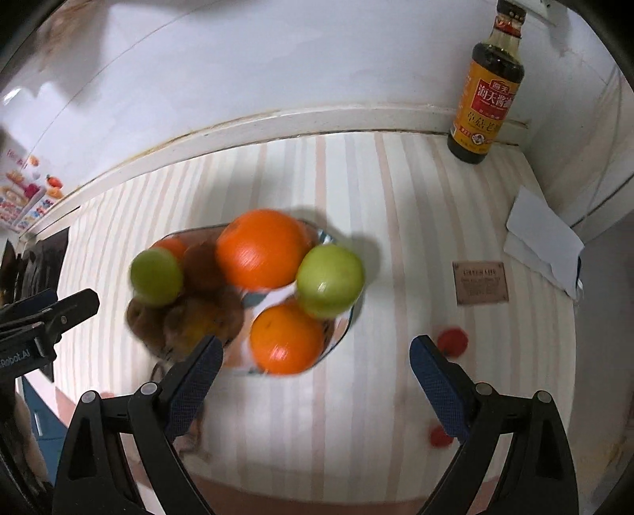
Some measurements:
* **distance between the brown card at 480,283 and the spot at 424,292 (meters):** 0.071
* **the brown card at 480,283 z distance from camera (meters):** 0.227
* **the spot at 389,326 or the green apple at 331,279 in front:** green apple at 331,279
